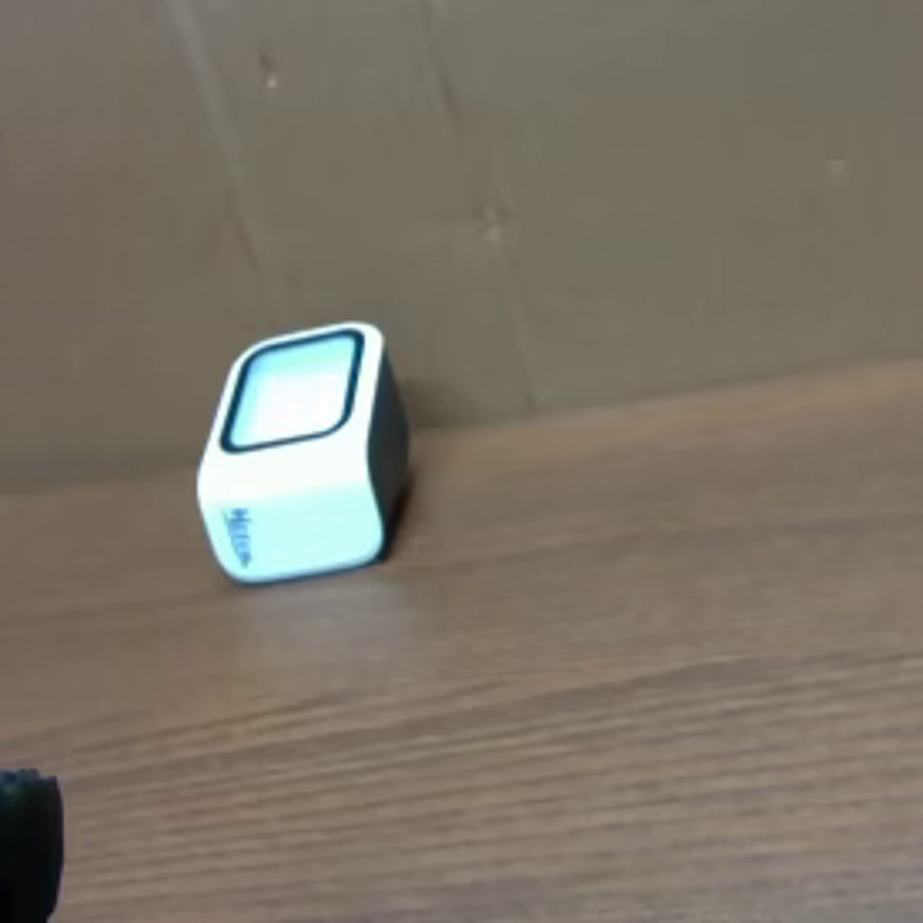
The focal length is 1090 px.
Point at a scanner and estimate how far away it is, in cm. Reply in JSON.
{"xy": [305, 449], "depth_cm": 52.7}
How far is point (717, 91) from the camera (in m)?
0.562
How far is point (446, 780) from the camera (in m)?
0.383
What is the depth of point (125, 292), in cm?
68.1
